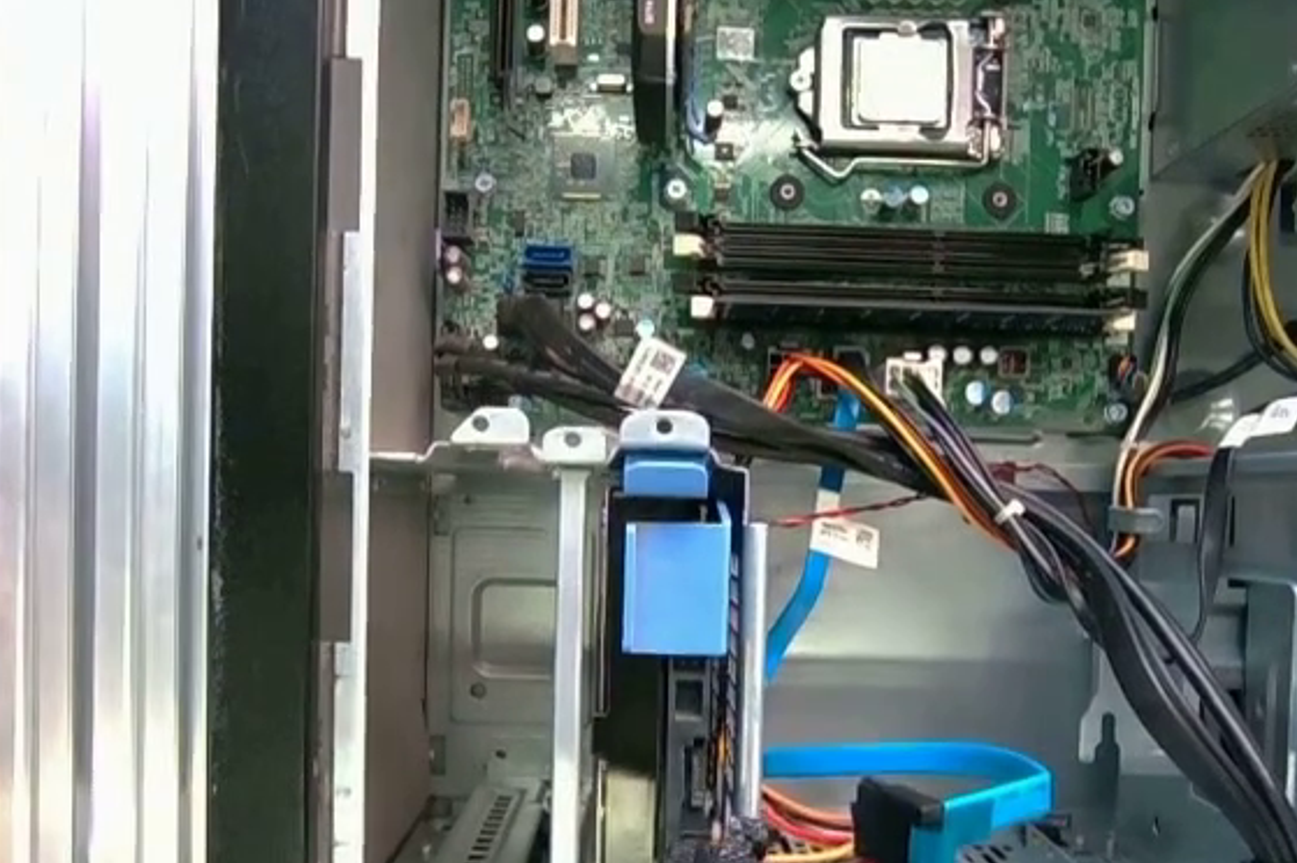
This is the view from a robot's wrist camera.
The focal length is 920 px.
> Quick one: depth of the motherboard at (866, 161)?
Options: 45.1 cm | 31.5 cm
31.5 cm
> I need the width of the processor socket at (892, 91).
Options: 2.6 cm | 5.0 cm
5.0 cm
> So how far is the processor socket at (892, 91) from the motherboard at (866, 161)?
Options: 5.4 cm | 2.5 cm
2.5 cm
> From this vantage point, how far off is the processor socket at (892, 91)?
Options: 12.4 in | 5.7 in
12.4 in
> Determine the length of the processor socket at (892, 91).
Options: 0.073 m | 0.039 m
0.073 m
